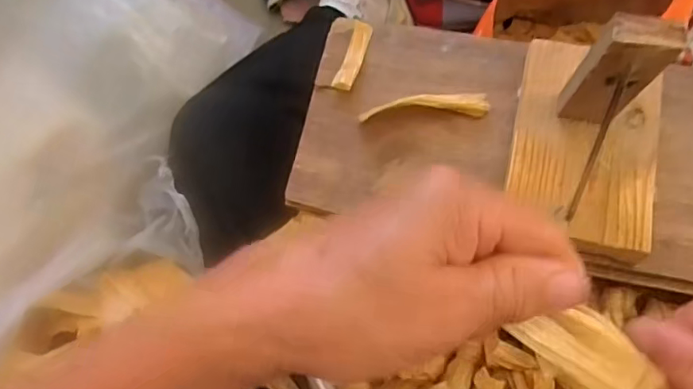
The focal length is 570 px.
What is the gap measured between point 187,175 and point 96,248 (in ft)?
0.254

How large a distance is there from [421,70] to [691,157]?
0.190 m

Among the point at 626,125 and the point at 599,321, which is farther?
the point at 626,125

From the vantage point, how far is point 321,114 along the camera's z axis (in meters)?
0.408

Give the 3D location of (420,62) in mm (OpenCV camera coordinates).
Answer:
(54, -96, 412)

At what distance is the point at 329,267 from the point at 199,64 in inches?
14.88

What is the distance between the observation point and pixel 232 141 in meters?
0.432

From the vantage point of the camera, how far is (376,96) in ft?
1.332

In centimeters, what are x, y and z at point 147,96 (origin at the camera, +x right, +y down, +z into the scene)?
(-16.0, -7.9, 45.4)

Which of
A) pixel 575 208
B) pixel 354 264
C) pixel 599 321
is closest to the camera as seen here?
pixel 354 264

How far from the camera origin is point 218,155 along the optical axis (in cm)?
41.9

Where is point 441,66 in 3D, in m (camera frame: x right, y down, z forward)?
(0.069, -0.094, 0.412)

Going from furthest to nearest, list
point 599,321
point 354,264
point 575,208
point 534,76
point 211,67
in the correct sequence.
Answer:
point 211,67
point 534,76
point 575,208
point 599,321
point 354,264

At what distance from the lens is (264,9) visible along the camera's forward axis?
84.1 centimetres

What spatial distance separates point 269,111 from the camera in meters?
0.461

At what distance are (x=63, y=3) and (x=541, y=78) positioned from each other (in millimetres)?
377

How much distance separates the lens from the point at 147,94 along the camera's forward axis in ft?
1.488

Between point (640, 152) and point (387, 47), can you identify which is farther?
point (387, 47)

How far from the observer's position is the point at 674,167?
0.377 m

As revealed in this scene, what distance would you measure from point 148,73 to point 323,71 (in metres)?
0.148

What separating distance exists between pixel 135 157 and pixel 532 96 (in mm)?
298

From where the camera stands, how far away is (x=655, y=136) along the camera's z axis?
363mm

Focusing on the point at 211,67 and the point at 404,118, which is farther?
the point at 211,67
